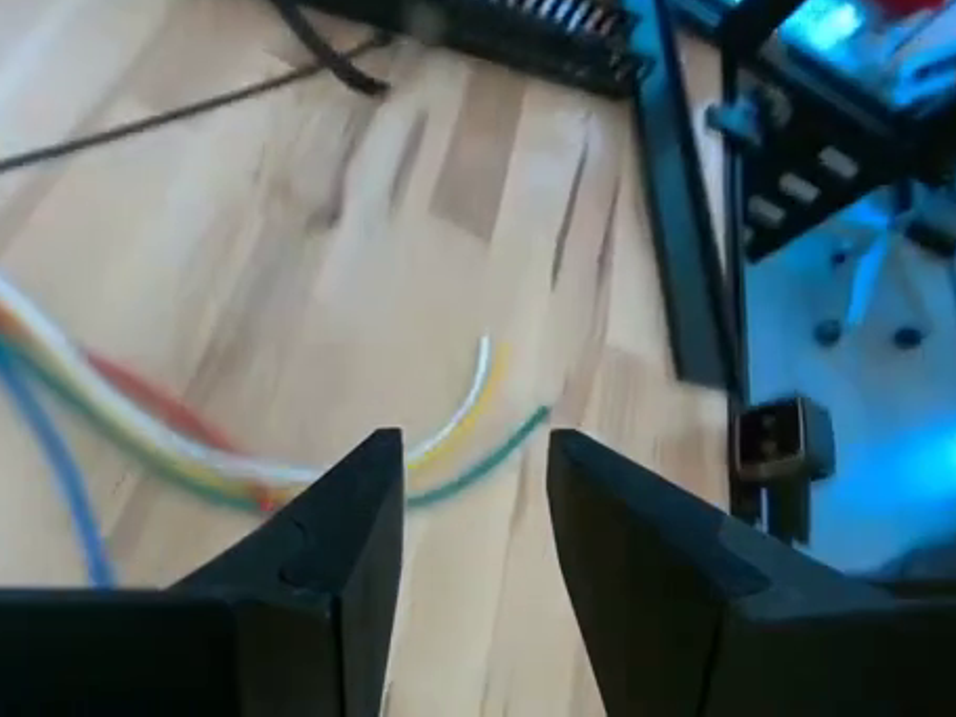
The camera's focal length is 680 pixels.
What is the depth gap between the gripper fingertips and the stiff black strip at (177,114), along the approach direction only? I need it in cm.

28.7 cm ahead.

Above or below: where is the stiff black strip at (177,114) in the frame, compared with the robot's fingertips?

In the frame, the stiff black strip at (177,114) is above the robot's fingertips.

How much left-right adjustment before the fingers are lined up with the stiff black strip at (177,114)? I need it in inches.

About 5.1 in left, I think.

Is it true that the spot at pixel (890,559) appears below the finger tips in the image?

Yes.

